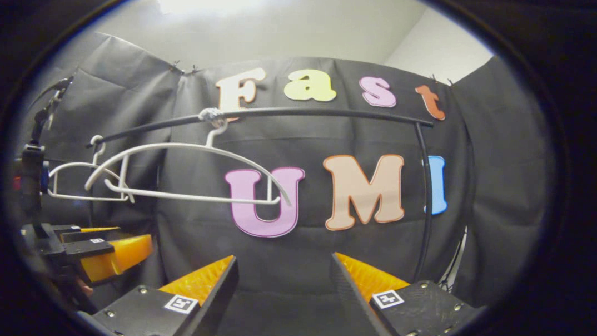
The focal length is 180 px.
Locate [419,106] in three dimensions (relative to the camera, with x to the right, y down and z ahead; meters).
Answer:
(0.711, -0.420, 0.797)

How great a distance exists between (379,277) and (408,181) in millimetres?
706

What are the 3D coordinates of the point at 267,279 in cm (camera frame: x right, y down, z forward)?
(-11.3, 49.1, 55.6)

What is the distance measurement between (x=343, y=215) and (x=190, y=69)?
4.338 feet

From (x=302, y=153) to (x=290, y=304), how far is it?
2.334ft

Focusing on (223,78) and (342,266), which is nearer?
(342,266)

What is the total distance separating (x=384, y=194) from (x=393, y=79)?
0.812 metres

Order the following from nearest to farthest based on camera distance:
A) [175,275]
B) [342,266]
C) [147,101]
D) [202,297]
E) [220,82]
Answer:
[202,297] → [342,266] → [175,275] → [147,101] → [220,82]

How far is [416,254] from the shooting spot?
58.5cm

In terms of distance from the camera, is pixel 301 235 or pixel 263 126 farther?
pixel 263 126

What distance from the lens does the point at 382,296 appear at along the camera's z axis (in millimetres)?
63

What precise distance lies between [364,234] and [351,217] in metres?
0.102

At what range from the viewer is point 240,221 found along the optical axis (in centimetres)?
61.6

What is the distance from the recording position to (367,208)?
629 millimetres

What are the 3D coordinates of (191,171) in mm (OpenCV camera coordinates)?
(-437, 6, 634)

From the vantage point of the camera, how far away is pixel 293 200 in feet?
2.081

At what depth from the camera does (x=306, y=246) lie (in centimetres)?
60.1

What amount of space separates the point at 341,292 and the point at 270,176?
0.309 metres

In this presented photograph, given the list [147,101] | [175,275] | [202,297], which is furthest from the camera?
[147,101]

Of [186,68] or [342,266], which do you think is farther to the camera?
[186,68]

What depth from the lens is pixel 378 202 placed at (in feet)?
2.092

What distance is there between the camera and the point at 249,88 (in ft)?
2.537

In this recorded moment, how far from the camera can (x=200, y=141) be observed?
686 millimetres
